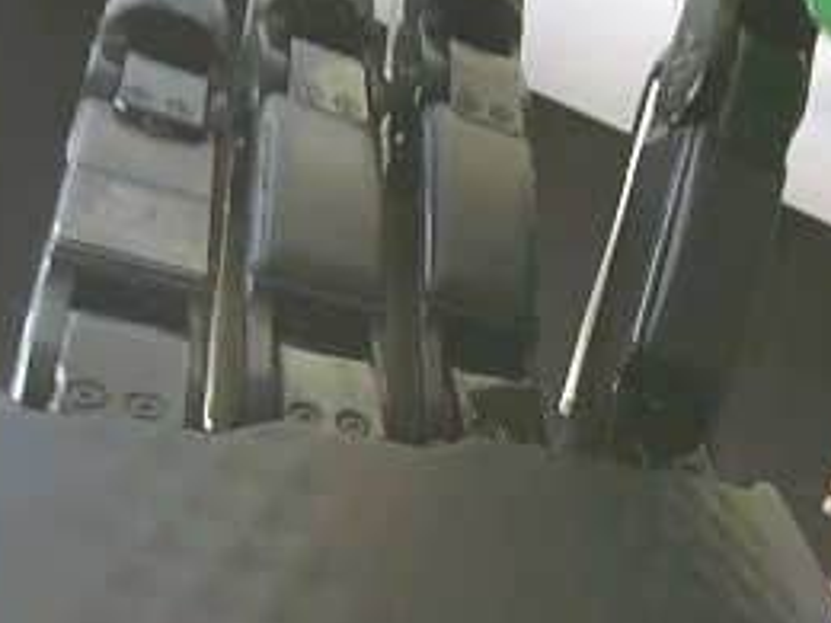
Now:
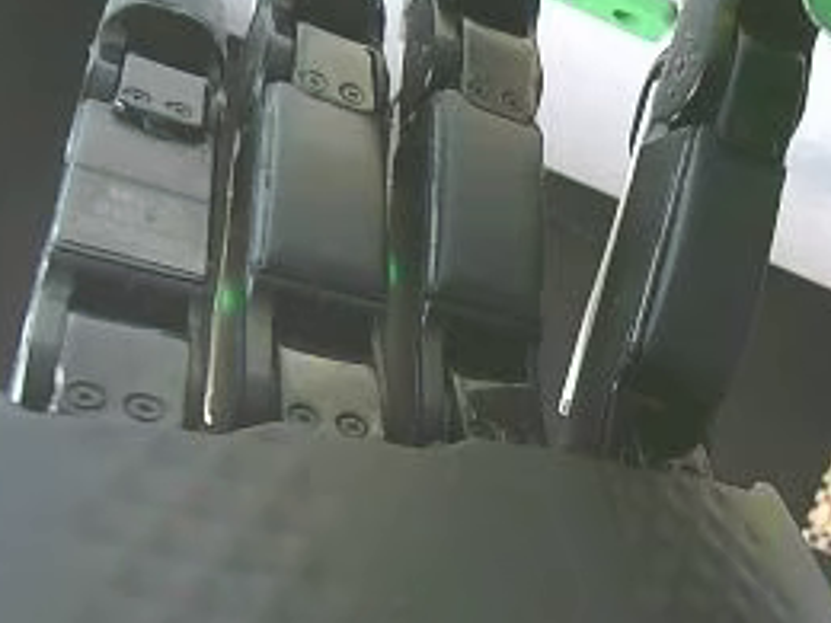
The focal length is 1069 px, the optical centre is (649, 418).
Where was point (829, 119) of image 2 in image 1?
out of view
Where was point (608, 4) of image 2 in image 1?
out of view
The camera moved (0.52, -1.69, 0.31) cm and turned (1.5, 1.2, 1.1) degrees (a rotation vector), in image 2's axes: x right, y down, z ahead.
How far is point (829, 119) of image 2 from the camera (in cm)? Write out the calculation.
Match in image 1: out of view, so can't triangulate
Estimated depth: about 41.1 cm
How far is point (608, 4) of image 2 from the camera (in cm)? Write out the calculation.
Match in image 1: out of view, so can't triangulate
Estimated depth: about 36.0 cm
